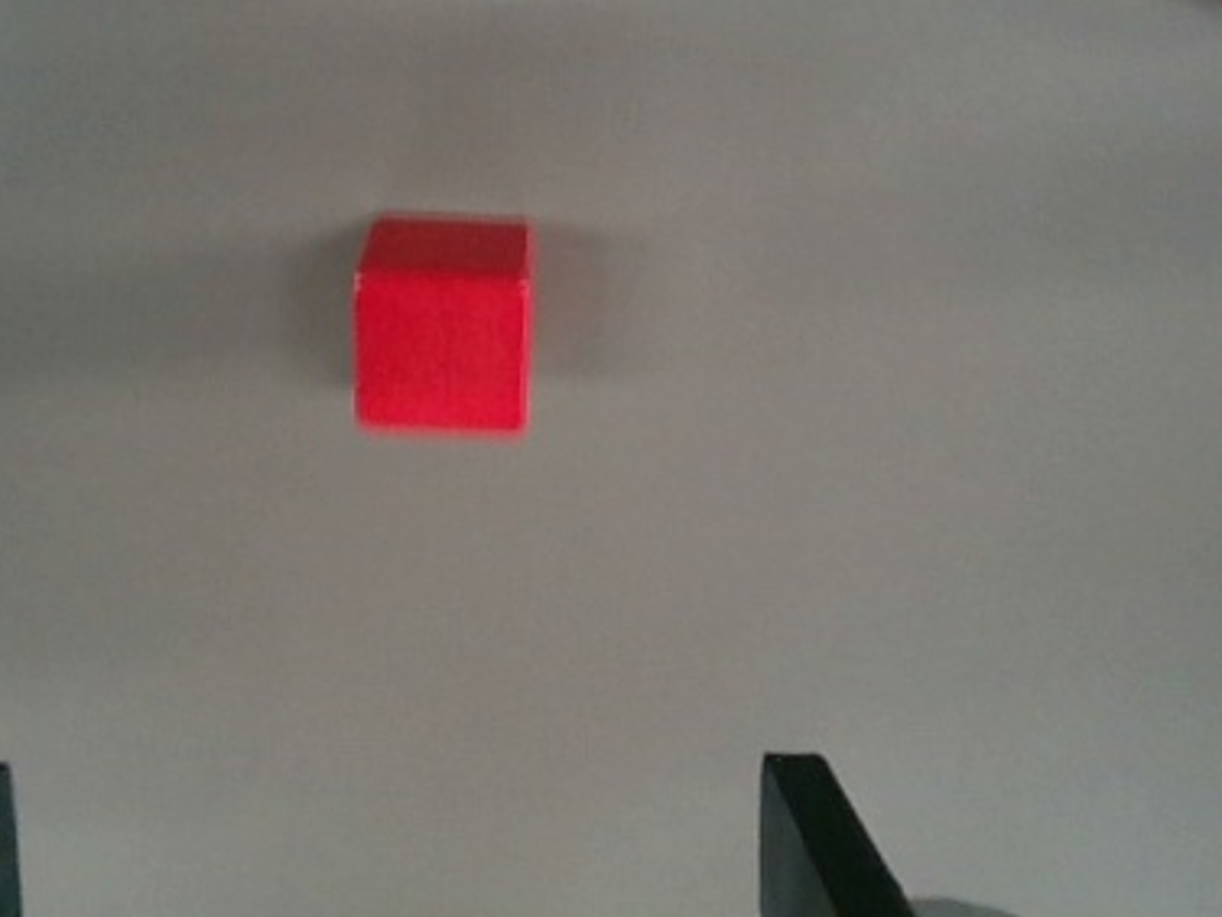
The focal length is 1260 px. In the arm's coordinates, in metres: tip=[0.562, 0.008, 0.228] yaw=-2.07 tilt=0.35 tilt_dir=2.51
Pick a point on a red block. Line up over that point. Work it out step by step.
Red block: pixel (443, 323)
Going straight down, the gripper lands at: (475, 182)
Error right in the picture ≈ -0.007 m
Error up in the picture ≈ -0.025 m
Picture right, in the arm's axes = (cos(yaw), sin(yaw)) = (cos(-2.07), sin(-2.07)) = (-0.479, -0.878)
Picture up, in the arm's axes = (-sin(yaw), cos(yaw)) = (0.878, -0.479)
Move = error right * picture right + error up * picture up = -0.007 * (-0.479, -0.878) + (-0.025) * (0.878, -0.479) = (-0.019, 0.018) m
New position = tip + move = (0.562, 0.008) + (-0.019, 0.018) = (0.543, 0.026) m
Distance to move = sqrt((-0.019)^2 + 0.018^2) = 0.026 m
Lined up to begin with (within 0.02 m)? 0.026 >= 0.02, so no
